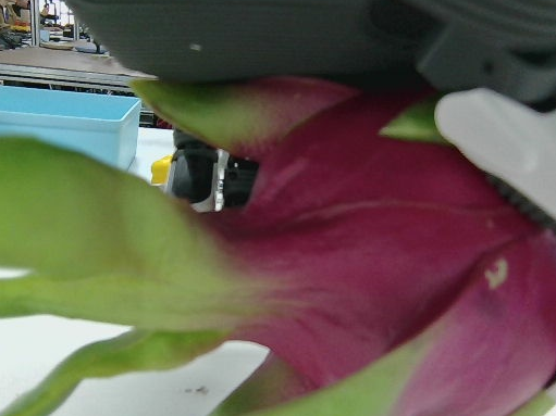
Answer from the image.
Q: Is it the spot at pixel column 511, row 131 or the spot at pixel column 521, row 388 that's farther from the camera?
A: the spot at pixel column 521, row 388
Q: What is the distance between the camera and the spot at pixel column 323, row 134? Roughly is fine.
A: approximately 9 cm
Q: Order the spot at pixel column 284, row 343 and the spot at pixel column 433, row 74 by distance to the camera: which is closest?
A: the spot at pixel column 433, row 74
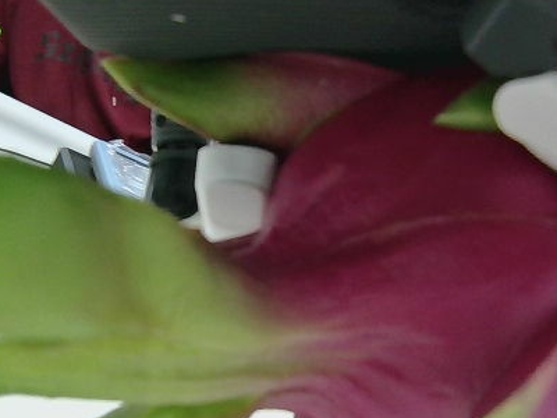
Q: What is the distance between the camera and the spot at pixel column 425, row 123? Roughly is fine.
A: approximately 9 cm
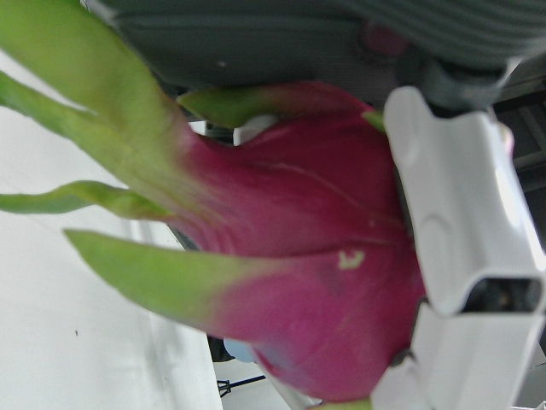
Q: What is the distance between the camera and the spot at pixel column 137, row 360? Roughly is fine.
A: approximately 71 cm
